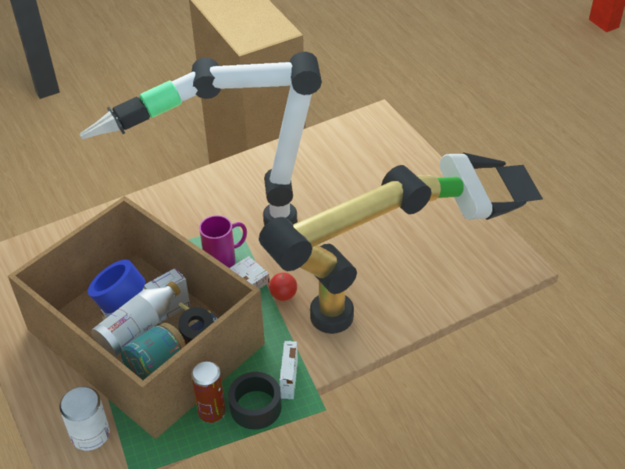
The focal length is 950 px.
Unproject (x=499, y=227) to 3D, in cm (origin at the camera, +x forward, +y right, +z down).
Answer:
(217.8, 42.8, -1.7)

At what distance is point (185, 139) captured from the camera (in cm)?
386.4

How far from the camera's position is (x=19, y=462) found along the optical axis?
2848 mm

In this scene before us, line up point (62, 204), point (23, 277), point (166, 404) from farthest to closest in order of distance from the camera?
1. point (62, 204)
2. point (23, 277)
3. point (166, 404)

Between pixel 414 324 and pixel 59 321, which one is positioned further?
pixel 414 324

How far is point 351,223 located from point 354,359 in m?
0.300

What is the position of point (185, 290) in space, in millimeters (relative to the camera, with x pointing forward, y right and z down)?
(1984, -264, 116)

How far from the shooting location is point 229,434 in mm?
1808

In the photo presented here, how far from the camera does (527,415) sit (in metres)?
2.934

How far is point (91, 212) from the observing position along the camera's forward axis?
223.1 cm

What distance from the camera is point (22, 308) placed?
192.7 centimetres

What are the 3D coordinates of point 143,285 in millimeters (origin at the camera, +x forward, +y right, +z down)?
(1890, -336, 102)

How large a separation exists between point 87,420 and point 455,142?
242.8 cm

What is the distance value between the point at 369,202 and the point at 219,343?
392mm

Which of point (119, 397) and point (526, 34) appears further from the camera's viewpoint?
point (526, 34)

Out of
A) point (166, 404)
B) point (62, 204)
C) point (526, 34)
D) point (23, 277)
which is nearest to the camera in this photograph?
point (166, 404)

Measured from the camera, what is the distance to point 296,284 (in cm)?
201.8

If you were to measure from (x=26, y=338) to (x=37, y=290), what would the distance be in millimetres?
113

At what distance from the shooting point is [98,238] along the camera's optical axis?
6.584 ft

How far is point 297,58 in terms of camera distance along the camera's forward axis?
189.4 cm

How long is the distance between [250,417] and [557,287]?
5.884ft

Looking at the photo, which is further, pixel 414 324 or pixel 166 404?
pixel 414 324

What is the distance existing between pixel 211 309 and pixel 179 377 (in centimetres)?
27.8
